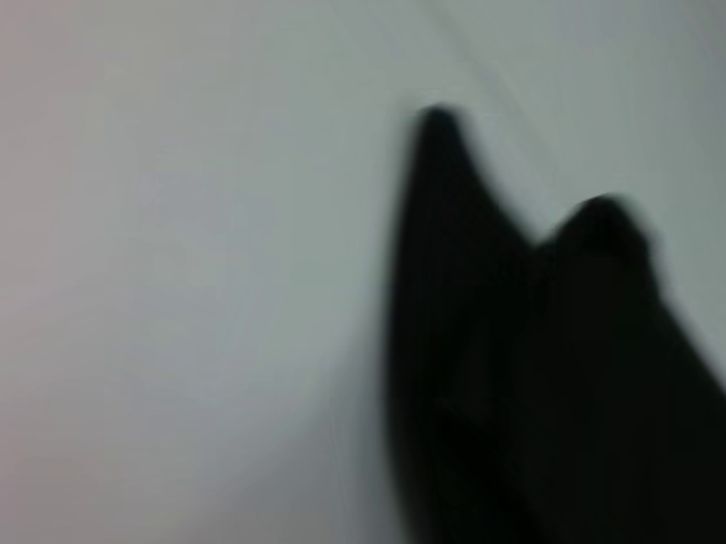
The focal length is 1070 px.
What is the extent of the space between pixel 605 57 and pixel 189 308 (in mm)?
343

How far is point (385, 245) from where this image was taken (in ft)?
0.87

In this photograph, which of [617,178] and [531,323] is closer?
[531,323]

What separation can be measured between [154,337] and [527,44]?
0.26 metres

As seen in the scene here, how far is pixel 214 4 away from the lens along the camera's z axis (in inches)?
9.69

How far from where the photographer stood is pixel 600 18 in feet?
1.68

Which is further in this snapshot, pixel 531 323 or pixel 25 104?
pixel 531 323

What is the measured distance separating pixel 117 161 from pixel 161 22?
42 millimetres

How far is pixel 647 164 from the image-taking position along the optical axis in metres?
0.48

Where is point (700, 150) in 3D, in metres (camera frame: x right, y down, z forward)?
(0.182, -0.066, 0.570)

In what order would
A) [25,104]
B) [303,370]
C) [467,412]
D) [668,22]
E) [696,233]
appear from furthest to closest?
[668,22] → [696,233] → [467,412] → [303,370] → [25,104]

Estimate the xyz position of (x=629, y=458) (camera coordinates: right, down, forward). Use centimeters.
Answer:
(7.9, 5.5, 31.3)

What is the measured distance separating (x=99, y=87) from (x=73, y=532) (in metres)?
0.09

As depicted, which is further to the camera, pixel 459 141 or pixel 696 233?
pixel 696 233

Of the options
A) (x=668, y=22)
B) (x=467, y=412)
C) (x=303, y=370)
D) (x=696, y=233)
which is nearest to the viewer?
(x=303, y=370)

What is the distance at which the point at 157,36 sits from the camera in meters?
0.23

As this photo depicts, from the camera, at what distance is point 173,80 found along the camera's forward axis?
0.731 feet

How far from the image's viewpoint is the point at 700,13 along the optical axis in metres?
0.72

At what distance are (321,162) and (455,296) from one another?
0.05 m

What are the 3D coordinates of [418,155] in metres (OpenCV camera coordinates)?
(0.016, -0.033, 0.300)

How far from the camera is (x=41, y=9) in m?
0.20

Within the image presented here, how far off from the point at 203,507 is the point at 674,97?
17.78 inches

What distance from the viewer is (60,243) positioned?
7.14 inches
